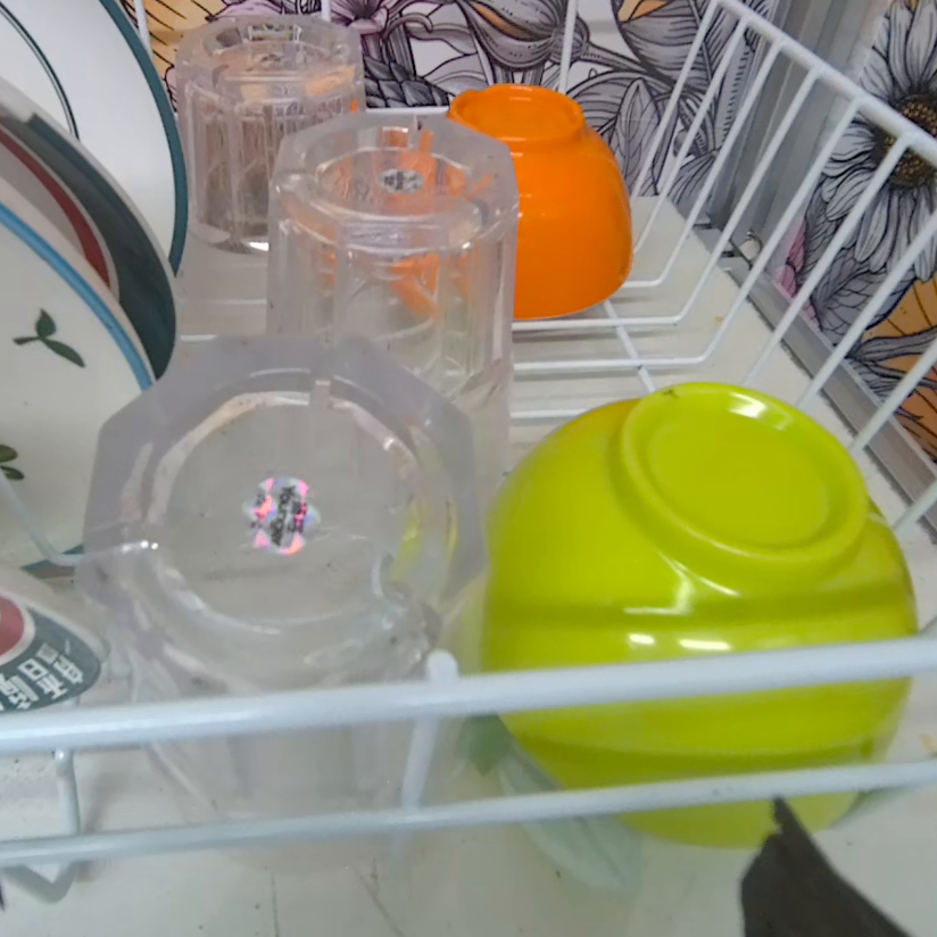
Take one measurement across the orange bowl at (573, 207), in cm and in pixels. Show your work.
True size ≈ 9.3 cm
Opposite edges: (516, 85), (588, 307)
Size in the image = sqrt((588 - 516)^2 + (307 - 85)^2) = 233 px
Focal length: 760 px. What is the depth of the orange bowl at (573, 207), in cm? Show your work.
Distance = focal length * true size / size in the image = 760 * 9.3 / 233 = 30.3 cm
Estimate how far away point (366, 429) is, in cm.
13.6
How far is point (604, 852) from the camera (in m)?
0.189
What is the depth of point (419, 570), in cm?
12.0
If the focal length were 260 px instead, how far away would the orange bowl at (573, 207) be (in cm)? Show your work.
Distance = focal length * true size / size in the image = 260 * 9.3 / 233 = 10.4 cm
